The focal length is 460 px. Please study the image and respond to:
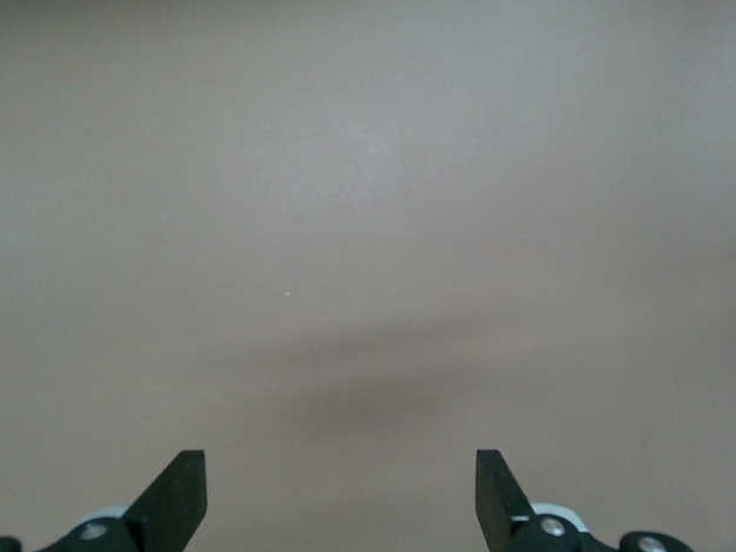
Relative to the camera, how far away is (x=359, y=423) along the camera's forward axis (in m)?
0.61

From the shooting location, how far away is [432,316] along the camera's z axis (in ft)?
1.94

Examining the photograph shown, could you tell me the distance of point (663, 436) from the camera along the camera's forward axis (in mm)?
613

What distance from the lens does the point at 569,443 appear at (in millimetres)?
613

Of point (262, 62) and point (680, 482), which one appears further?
point (680, 482)

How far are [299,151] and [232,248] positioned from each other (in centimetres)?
14.7

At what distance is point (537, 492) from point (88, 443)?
0.61 meters

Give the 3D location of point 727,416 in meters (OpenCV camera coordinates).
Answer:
(0.486, 0.190, 0.610)

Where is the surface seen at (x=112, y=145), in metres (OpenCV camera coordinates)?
(-0.313, -0.160, 0.563)

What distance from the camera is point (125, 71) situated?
55.2 centimetres

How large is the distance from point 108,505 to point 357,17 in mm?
712

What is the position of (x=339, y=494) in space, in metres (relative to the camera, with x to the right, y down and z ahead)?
(-0.039, 0.298, 0.620)

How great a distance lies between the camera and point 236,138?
0.56 meters

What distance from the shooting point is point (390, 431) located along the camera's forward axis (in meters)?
0.61

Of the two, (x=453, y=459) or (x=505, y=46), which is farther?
(x=453, y=459)

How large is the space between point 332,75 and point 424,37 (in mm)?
119

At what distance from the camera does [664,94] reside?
55.9 cm

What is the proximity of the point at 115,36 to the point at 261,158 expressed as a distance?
0.22 meters

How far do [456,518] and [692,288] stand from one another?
43.9 centimetres

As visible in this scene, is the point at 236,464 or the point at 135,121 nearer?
the point at 135,121

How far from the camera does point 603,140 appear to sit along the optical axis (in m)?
0.56
